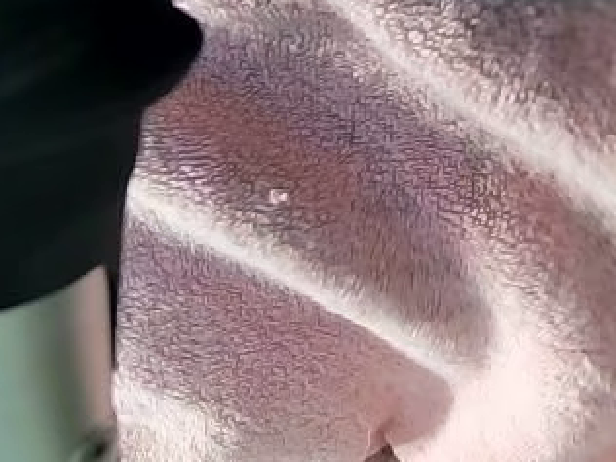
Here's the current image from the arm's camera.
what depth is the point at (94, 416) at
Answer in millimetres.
The point at (94, 416) has a depth from the camera of 89 mm.
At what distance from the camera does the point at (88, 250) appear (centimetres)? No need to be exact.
The estimated depth of the point at (88, 250) from the camera is 7 cm.
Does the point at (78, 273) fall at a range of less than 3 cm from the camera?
no
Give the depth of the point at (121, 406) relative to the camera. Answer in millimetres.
From the viewpoint of this photo, the point at (121, 406) is 188 mm away.
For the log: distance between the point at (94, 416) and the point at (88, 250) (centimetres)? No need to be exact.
A straight line from the point at (94, 416) to the point at (88, 250) would be 3 cm long.
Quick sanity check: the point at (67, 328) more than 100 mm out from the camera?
no
